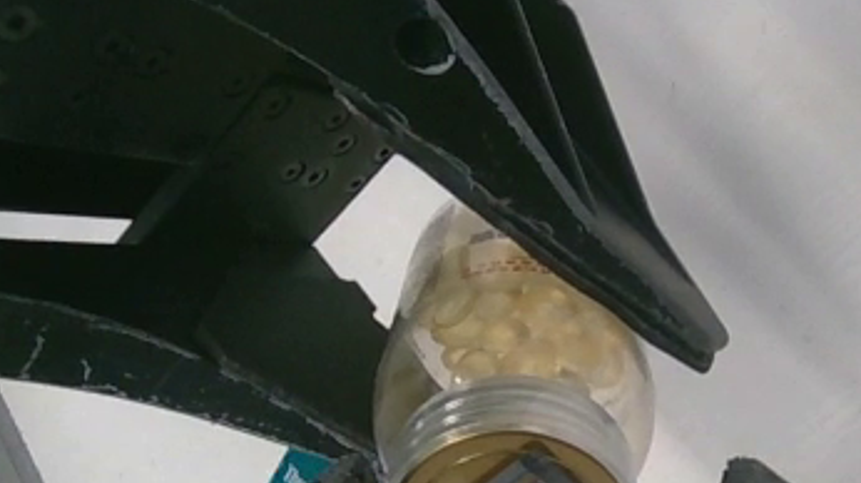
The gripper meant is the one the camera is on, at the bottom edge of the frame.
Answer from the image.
<question>Please check if the fingers are aligned to the bottle within 3.1 cm. Write 1 for yes and 0 for no.</question>
<answer>1</answer>
